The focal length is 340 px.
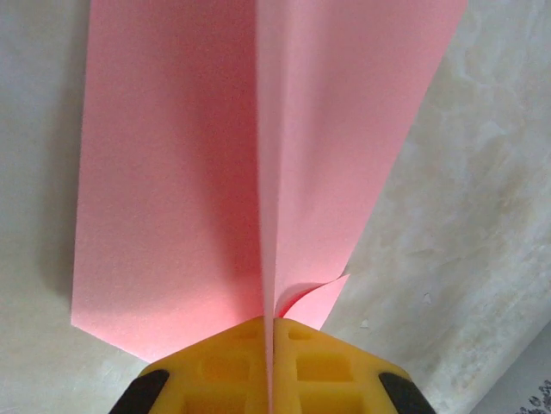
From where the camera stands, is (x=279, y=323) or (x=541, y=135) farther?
(x=541, y=135)

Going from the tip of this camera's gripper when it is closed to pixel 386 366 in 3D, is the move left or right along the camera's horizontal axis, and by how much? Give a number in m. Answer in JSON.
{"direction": "right", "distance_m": 0.022}

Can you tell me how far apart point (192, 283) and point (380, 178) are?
7.4 cm

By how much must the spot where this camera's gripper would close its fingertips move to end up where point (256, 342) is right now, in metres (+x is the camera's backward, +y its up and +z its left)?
(0.020, 0.005, 0.004)

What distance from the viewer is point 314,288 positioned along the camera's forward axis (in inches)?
5.24

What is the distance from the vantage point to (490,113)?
13.8 cm

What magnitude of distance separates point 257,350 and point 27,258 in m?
0.054

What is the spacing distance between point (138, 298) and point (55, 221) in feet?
0.101

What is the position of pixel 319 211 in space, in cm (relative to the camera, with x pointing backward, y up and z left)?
(-11.2, -0.1, -1.6)

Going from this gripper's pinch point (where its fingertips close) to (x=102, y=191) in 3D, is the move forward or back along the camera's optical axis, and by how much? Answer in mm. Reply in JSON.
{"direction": "back", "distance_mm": 20}

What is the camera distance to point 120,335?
0.096 m

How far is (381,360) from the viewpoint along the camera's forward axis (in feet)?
0.222

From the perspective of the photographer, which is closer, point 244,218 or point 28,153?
point 28,153

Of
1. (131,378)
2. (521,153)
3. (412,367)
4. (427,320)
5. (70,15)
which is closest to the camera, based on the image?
(70,15)

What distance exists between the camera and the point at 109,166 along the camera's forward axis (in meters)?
0.072

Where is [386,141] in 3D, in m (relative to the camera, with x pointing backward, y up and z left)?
(-0.112, 0.023, -0.039)

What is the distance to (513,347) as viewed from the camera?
0.447m

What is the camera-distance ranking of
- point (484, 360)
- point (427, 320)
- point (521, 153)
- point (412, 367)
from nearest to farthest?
point (521, 153)
point (427, 320)
point (412, 367)
point (484, 360)

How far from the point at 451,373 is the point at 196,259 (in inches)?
13.77

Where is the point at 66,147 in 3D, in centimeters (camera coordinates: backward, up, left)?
(-6.7, 1.2, 4.0)

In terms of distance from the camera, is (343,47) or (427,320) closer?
(343,47)

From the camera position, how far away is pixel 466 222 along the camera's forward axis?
178 mm

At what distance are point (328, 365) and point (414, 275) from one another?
124mm

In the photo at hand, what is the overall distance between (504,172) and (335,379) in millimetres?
156

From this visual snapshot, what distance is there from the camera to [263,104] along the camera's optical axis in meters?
0.082

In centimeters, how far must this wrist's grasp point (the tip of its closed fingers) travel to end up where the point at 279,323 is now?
1.2

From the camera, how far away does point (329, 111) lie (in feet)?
0.306
